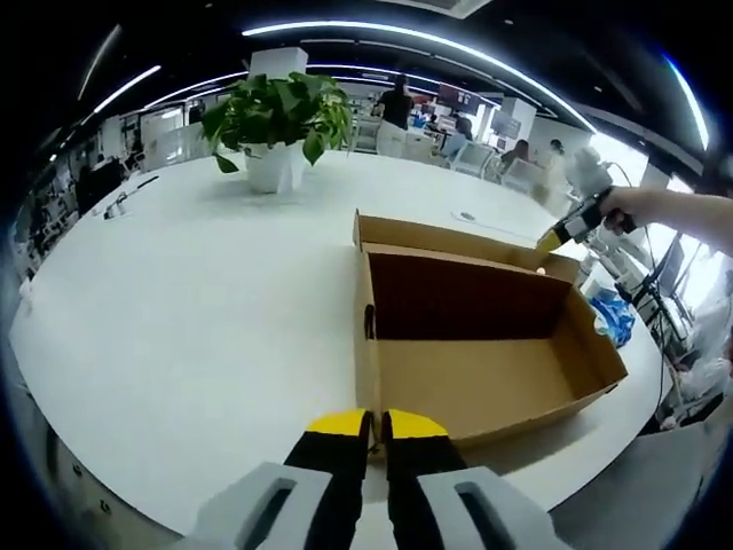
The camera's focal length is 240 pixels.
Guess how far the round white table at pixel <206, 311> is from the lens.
0.237 m or so.
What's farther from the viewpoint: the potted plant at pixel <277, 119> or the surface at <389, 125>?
The surface at <389, 125> is further.
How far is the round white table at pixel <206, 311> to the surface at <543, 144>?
6.160 m
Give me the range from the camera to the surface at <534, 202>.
Around 1.000 m.
